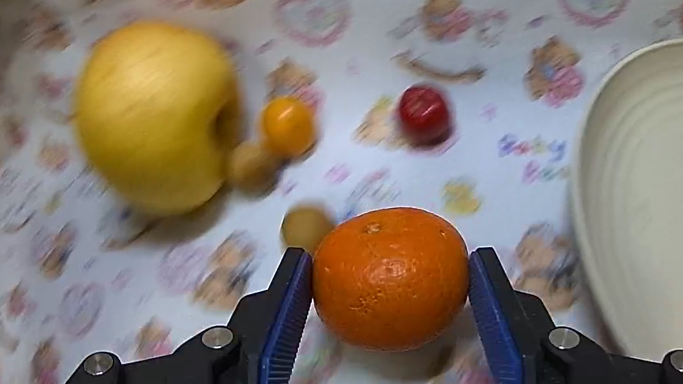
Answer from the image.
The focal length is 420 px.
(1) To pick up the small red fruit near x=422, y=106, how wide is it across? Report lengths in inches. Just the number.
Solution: 1
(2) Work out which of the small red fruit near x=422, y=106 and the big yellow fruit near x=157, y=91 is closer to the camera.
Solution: big yellow fruit
